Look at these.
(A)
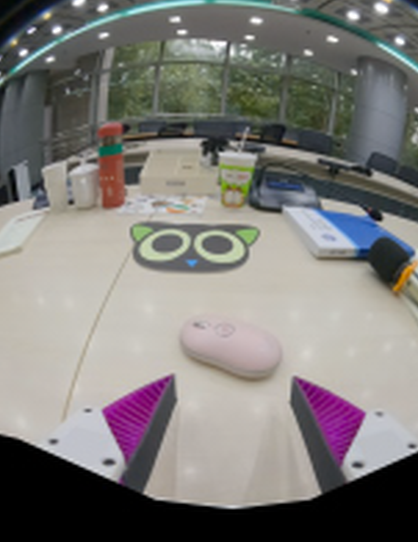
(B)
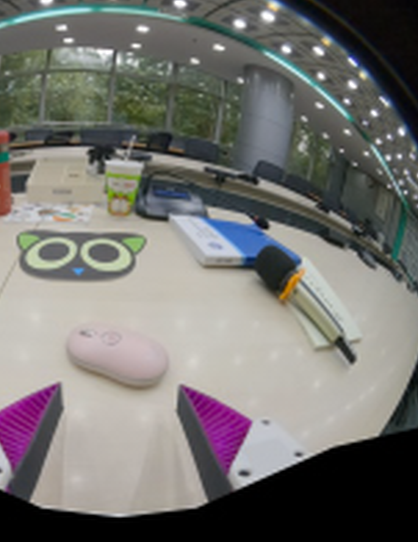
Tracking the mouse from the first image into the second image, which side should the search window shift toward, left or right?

left

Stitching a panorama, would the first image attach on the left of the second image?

yes

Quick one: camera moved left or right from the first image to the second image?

right

